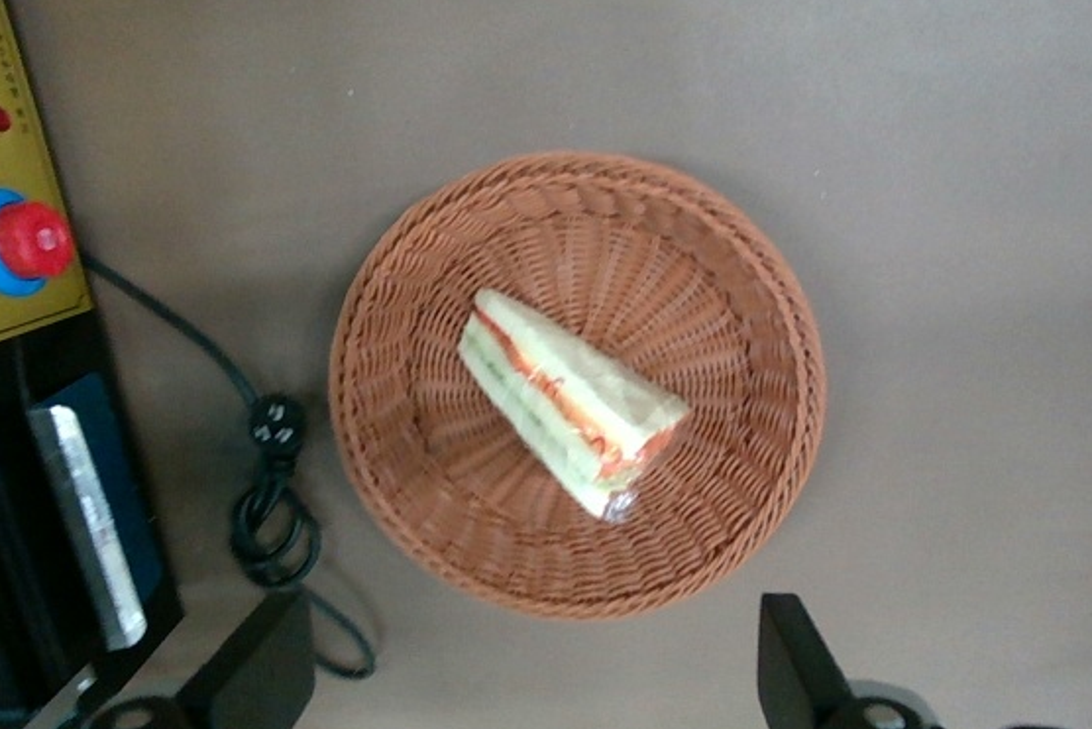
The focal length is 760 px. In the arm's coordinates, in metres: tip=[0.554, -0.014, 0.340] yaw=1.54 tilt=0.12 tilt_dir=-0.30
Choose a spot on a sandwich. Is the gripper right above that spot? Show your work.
Sandwich: pixel (564, 399)
Going straight down, the gripper lands at: (592, 295)
Error right in the image: about -0.014 m
Error up in the image: about -0.043 m
Image right, in the arm's axes = (cos(yaw), sin(yaw)) = (cos(1.54), sin(1.54)) = (0.031, 1.000)
Image up, in the arm's axes = (-sin(yaw), cos(yaw)) = (-1.000, 0.031)
Move = error right * image right + error up * image up = -0.014 * (0.031, 1.000) + (-0.043) * (-1.000, 0.031) = (0.043, -0.015) m
New position = tip + move = (0.554, -0.014) + (0.043, -0.015) = (0.597, -0.029) m
Length of the move = sqrt(0.043^2 + (-0.015)^2) = 0.046 m
Lined up (within 0.02 m)? 0.046 >= 0.02, so no
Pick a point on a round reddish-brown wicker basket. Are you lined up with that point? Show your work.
Round reddish-brown wicker basket: pixel (751, 291)
Going straight down, the gripper lands at: (592, 295)
Error right in the image: about 0.096 m
Error up in the image: about 0.006 m
Image right, in the arm's axes = (cos(yaw), sin(yaw)) = (cos(1.54), sin(1.54)) = (0.031, 1.000)
Image up, in the arm's axes = (-sin(yaw), cos(yaw)) = (-1.000, 0.031)
Move = error right * image right + error up * image up = 0.096 * (0.031, 1.000) + 0.006 * (-1.000, 0.031) = (-0.003, 0.096) m
New position = tip + move = (0.554, -0.014) + (-0.003, 0.096) = (0.551, 0.082) m
Length of the move = sqrt((-0.003)^2 + 0.096^2) = 0.096 m
Lined up (within 0.02 m)? 0.096 >= 0.02, so no
